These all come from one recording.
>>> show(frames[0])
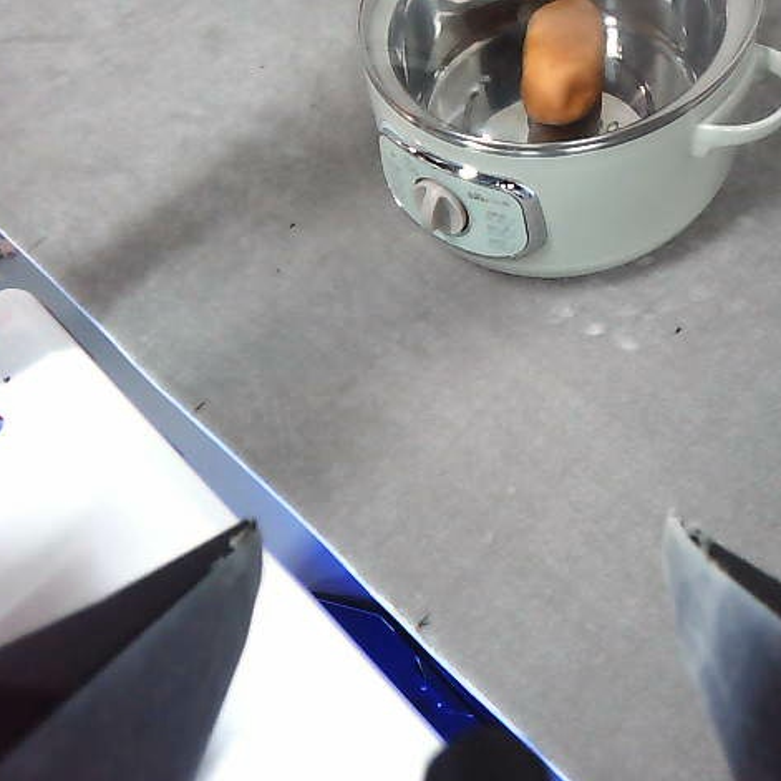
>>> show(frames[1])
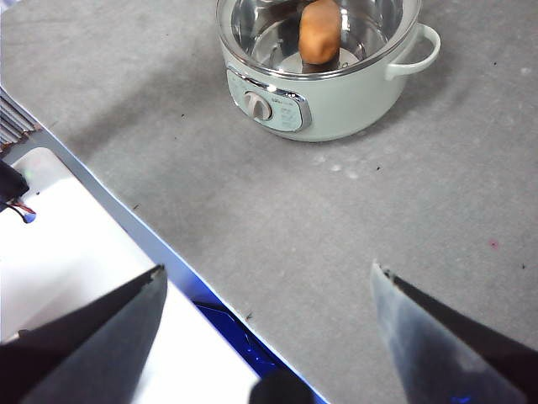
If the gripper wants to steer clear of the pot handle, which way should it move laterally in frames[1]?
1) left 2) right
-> 1
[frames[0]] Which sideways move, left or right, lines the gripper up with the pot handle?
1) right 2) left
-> 1
